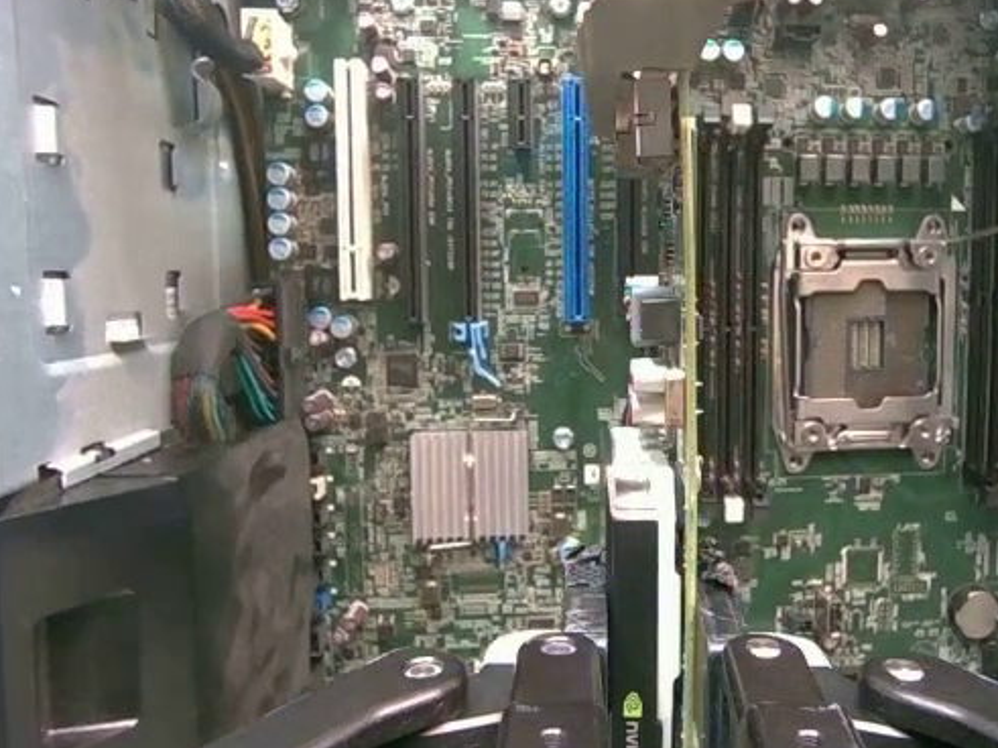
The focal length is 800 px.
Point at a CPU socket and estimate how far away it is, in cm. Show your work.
Position in the image: (864, 316)
Edge pixels: (863, 240), (863, 448)
Span in pixels = 448 - 240 = 208 px
Actual span ≈ 8.3 cm
Distance = focal length × actual span / span in pixels = 800 × 8.3 / 208 = 31.9 cm
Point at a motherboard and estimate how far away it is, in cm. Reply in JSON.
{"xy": [490, 275], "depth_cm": 30.7}
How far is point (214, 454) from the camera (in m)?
0.215
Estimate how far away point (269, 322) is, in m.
0.274
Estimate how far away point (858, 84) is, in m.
0.313
